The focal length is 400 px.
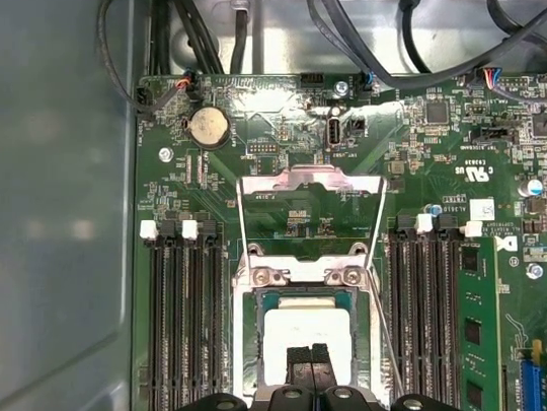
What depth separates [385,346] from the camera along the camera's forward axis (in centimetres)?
20.5

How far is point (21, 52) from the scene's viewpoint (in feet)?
0.419

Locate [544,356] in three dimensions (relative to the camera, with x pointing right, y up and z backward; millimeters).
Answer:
(131, -73, -189)

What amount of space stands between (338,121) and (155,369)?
15.6 centimetres

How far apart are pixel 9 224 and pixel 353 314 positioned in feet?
0.502

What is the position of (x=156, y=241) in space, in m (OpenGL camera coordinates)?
(-0.058, -0.018, -0.202)

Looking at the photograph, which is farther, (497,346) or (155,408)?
(155,408)

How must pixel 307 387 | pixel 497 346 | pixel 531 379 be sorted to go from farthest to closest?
pixel 531 379 > pixel 497 346 > pixel 307 387

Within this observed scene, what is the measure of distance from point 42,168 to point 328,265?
0.132m

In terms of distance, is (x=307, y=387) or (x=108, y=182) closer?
(x=307, y=387)

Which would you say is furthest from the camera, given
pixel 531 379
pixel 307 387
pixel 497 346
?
pixel 531 379

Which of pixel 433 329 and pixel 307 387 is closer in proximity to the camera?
pixel 307 387

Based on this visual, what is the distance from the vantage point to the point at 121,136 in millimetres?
204

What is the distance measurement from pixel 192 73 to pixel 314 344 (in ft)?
0.460

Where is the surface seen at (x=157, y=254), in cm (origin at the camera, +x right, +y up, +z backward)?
(-5.9, -2.5, -20.8)

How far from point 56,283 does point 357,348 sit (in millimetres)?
142

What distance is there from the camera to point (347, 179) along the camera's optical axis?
0.675ft

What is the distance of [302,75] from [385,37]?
0.198 ft

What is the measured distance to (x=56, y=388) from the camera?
0.480 ft

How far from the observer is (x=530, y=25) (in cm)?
19.7

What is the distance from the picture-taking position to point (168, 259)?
208 mm

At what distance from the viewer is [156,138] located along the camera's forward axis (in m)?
0.216

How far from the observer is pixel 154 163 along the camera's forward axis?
21.5 cm
